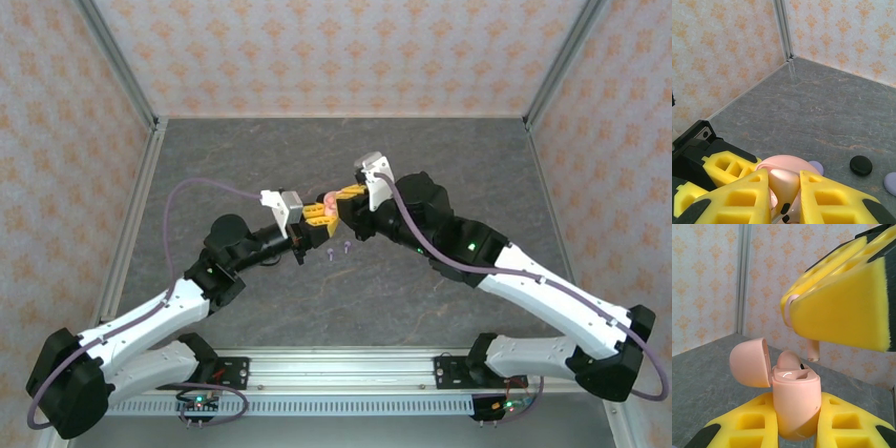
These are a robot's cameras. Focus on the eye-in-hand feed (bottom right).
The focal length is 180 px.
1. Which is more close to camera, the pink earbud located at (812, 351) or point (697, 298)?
Looks like the pink earbud located at (812, 351).
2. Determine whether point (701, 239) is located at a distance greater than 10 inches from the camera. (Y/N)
Y
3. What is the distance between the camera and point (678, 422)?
About 0.408 meters from the camera.
